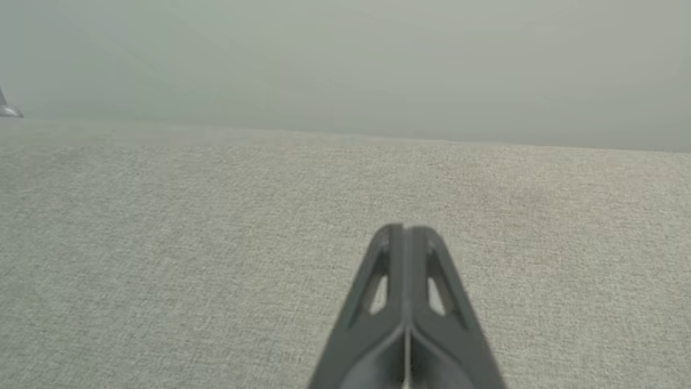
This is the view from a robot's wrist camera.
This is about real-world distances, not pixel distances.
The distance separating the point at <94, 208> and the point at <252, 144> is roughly 135 mm.
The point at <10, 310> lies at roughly 313 mm from the camera.
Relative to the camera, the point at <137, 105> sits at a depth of 801 mm.
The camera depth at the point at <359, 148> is 460 mm.
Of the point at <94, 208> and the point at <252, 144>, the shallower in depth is the point at <94, 208>.
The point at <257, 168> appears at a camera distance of 431 mm.
